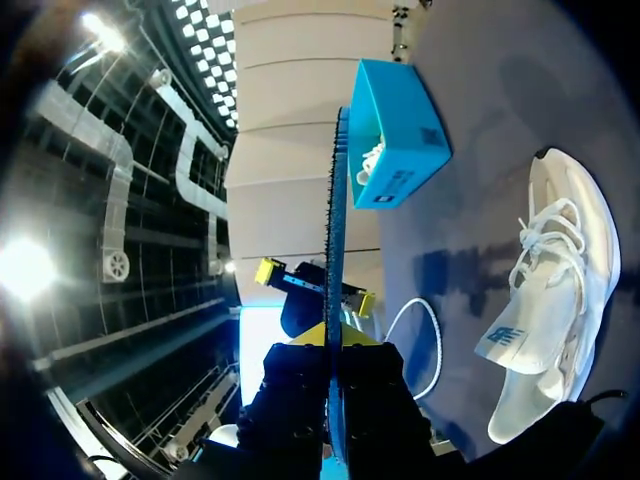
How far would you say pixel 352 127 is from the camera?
648mm

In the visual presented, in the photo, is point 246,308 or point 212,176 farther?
point 212,176

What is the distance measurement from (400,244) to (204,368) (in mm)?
6587

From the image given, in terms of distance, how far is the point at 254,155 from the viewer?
180.3 centimetres

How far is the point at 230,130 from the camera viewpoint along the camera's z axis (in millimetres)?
5275

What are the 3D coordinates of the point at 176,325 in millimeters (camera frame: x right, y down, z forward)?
(-3864, 1947, 3810)

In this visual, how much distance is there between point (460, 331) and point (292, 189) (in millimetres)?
1696

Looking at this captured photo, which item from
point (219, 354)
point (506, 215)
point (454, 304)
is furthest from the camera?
point (219, 354)

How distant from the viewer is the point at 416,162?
36.6 cm

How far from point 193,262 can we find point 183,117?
12.796 ft

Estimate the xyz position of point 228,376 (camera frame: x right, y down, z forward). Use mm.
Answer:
(-3614, 4457, 5506)

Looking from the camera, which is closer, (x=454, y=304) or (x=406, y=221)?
(x=454, y=304)

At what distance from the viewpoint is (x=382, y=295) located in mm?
2037

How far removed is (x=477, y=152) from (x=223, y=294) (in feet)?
23.332

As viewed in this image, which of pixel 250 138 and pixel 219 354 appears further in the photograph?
pixel 219 354

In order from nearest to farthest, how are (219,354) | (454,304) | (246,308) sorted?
(454,304), (246,308), (219,354)

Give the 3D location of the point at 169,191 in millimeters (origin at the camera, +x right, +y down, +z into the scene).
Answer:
(-3907, -1292, 3738)

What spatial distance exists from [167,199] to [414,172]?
5319 mm

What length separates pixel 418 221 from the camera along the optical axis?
1.716ft

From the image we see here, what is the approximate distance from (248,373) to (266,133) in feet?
7.665

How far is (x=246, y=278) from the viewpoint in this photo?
1890 mm

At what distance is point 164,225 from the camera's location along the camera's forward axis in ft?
12.040

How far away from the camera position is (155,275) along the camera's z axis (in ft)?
10.992
